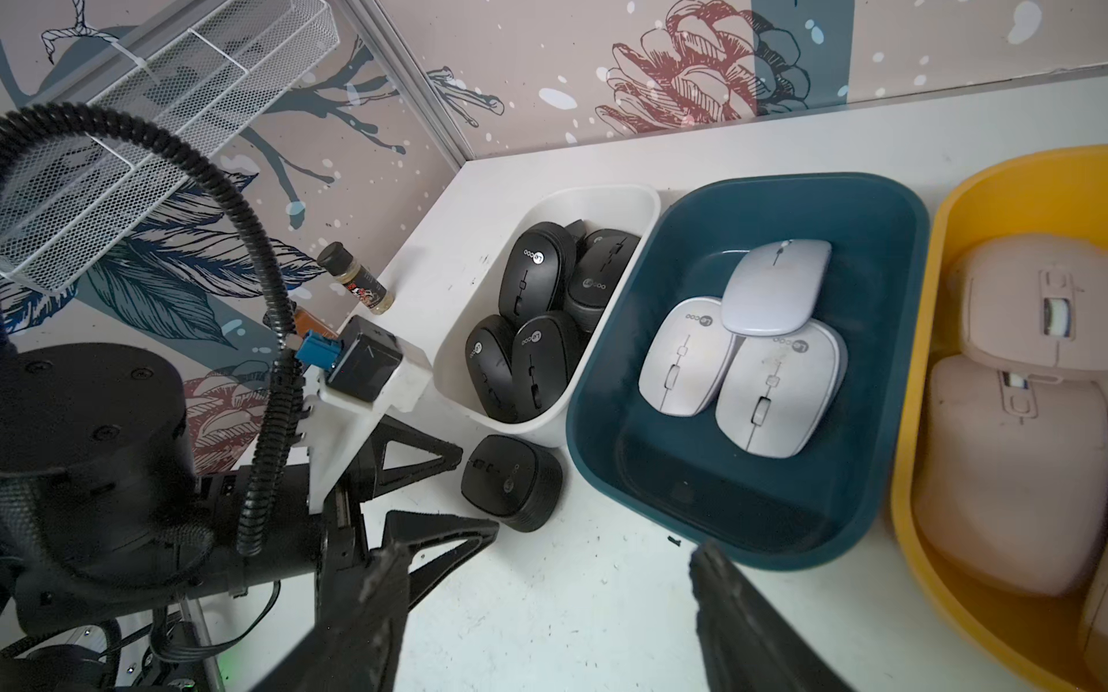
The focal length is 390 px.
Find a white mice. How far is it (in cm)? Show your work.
Location: (690, 354)
Edges: (664, 413), (715, 298)
Size in pixels = sqrt((715 - 664)^2 + (413 - 298)^2) = 126 px
Actual size: about 9.0 cm
Depth = focal length * actual size / size in pixels = 390 * 9.0 / 126 = 27.9 cm
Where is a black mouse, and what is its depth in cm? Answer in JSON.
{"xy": [544, 251], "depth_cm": 34.1}
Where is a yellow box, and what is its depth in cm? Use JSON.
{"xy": [987, 210], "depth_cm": 22.4}
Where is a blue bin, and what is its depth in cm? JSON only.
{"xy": [786, 512], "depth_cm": 22.8}
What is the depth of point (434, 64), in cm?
66.7
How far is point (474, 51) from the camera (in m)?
0.61
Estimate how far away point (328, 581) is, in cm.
18.9
